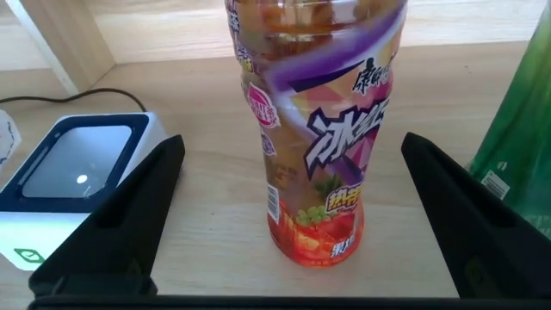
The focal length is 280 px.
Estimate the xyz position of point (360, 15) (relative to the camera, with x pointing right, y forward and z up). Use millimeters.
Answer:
(26, 82, 41)

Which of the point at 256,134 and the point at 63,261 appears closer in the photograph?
the point at 63,261

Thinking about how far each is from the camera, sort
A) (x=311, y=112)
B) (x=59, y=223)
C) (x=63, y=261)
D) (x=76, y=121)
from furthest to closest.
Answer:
(x=76, y=121) > (x=59, y=223) > (x=311, y=112) > (x=63, y=261)

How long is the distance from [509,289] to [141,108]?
375mm

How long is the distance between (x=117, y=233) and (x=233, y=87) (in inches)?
12.10

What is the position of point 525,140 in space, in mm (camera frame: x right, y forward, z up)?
(124, 135, 7)

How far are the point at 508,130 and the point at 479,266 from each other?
0.106m

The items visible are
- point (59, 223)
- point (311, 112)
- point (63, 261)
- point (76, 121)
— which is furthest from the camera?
point (76, 121)

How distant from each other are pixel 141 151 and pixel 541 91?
0.777 ft

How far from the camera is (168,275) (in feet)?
0.642

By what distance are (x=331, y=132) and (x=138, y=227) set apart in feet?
0.244

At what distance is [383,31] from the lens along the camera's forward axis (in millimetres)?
87

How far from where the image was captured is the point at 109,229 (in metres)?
0.073

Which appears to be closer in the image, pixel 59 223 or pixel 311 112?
pixel 311 112

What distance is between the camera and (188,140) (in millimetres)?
298

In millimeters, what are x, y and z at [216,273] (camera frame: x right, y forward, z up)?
(-39, 192, -82)

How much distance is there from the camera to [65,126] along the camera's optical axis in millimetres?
235

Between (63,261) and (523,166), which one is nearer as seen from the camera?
(63,261)

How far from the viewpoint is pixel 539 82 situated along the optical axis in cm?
12.3

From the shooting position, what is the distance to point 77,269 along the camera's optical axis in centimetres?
6.3

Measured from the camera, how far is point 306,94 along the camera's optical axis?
0.098m

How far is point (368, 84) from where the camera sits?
9.8 cm

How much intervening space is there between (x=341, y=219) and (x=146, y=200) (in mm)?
103
